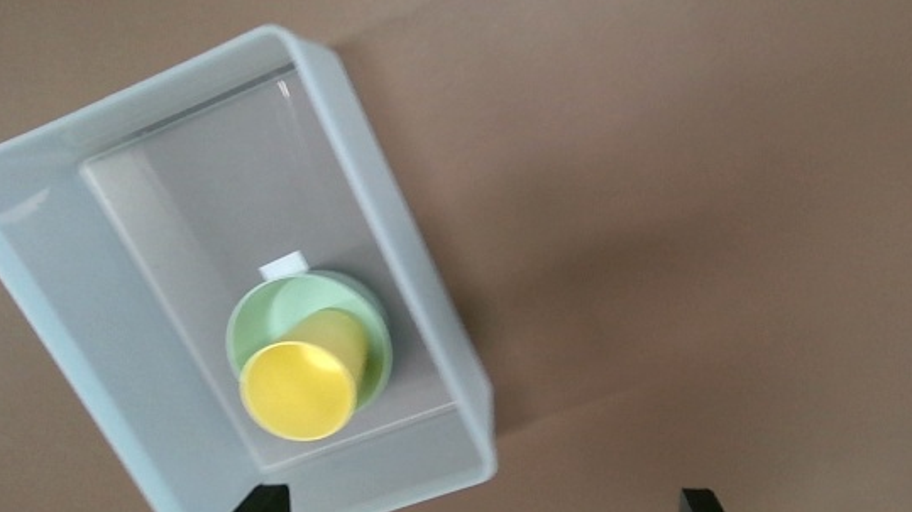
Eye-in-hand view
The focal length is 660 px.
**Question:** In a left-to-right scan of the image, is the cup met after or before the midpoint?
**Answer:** Before

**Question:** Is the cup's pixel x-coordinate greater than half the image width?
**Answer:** No

